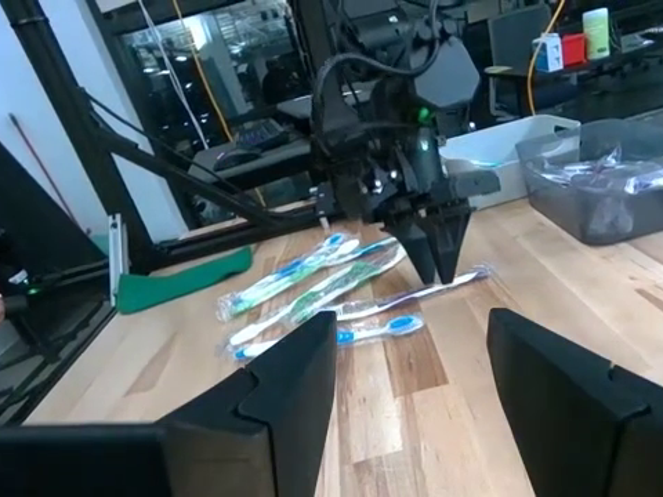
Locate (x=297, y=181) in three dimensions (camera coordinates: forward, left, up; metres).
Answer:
(1.174, 0.084, 0.173)

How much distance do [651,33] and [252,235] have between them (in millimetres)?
2602

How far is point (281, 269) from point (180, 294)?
156mm

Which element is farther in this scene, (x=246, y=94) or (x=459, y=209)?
(x=246, y=94)

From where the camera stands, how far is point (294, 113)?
1290 millimetres

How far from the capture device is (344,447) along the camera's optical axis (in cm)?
30.8

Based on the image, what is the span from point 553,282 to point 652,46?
2493mm

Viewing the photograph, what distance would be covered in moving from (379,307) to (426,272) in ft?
0.203

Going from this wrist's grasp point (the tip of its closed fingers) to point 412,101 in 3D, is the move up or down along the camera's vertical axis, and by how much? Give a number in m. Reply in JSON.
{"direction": "up", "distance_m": 0.145}

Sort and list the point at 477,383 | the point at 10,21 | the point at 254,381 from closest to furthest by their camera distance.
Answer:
the point at 254,381 → the point at 477,383 → the point at 10,21

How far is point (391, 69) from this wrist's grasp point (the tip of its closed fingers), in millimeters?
322

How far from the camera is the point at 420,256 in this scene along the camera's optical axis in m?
0.465

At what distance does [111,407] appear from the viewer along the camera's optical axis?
443 millimetres

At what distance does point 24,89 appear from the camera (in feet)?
10.681

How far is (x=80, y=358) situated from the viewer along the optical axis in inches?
21.97

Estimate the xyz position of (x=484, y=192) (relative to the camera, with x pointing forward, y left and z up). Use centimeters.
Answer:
(37.8, -13.3, 4.9)

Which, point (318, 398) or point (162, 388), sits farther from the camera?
point (162, 388)

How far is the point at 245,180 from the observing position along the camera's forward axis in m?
1.144

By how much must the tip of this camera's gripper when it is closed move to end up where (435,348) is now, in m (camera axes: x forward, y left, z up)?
(0.267, -0.067, -0.067)

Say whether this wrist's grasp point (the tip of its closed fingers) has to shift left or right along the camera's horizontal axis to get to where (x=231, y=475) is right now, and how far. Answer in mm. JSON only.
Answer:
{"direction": "left", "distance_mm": 33}

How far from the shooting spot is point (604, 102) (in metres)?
3.538

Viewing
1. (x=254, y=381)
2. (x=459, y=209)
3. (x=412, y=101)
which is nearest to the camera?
(x=254, y=381)

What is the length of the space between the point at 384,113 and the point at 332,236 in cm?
25.8

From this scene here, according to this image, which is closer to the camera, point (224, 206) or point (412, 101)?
point (412, 101)

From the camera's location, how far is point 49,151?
341.5cm

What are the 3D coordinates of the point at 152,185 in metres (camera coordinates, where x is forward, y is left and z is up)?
(3.571, 1.354, 0.481)

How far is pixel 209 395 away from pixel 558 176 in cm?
54.1
